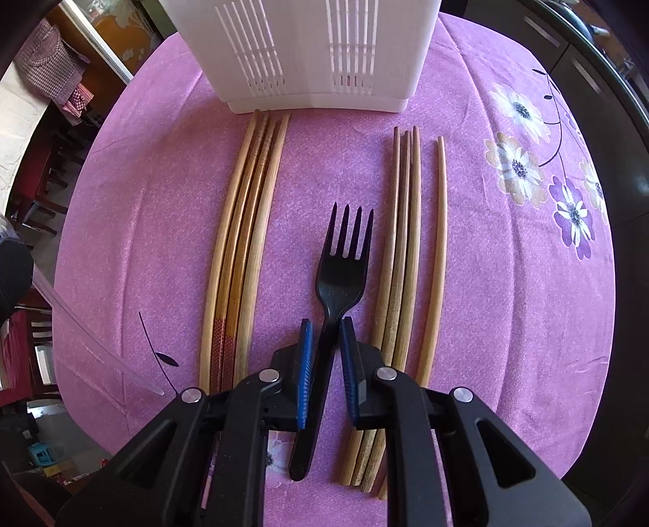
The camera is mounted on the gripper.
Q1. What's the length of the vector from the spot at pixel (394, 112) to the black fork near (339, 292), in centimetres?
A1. approx. 13.1 centimetres

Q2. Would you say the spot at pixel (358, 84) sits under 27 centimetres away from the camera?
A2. yep

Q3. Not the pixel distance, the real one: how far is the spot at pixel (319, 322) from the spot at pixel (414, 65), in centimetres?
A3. approx. 15.6 centimetres

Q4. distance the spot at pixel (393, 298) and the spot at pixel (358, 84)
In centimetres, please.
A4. approx. 12.9 centimetres

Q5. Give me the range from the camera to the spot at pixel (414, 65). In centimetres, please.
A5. approx. 10.0 centimetres

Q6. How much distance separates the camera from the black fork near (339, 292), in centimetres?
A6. approx. 12.8 centimetres

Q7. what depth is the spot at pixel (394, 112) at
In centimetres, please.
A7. approx. 14.8 centimetres

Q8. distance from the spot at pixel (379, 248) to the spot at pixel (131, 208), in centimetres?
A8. approx. 18.9 centimetres

